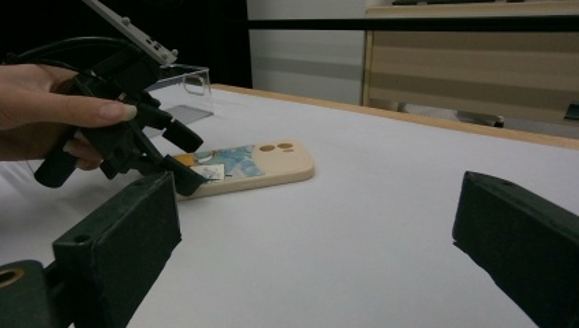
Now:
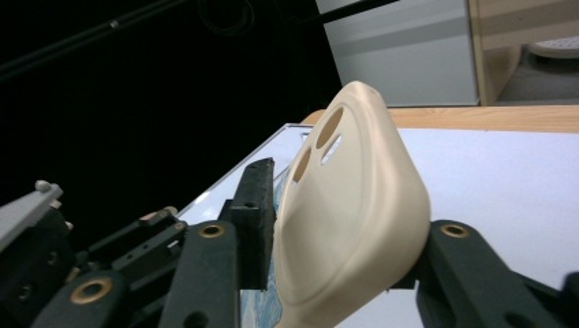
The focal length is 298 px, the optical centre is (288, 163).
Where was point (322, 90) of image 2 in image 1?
hidden
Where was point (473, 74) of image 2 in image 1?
hidden
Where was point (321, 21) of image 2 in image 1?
[247, 26]
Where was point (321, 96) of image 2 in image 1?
hidden
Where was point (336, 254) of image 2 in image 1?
moved
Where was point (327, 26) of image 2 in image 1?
[251, 33]
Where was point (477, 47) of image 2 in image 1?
[365, 93]
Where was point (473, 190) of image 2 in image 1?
[303, 134]
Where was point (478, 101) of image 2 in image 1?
hidden
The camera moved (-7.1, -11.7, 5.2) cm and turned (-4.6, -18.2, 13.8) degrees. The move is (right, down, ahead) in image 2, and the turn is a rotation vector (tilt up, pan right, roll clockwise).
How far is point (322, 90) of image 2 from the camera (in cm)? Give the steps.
In image 1: hidden, so can't triangulate
Depth: about 164.7 cm
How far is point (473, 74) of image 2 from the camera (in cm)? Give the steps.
In image 1: hidden, so can't triangulate
Depth: about 132.7 cm
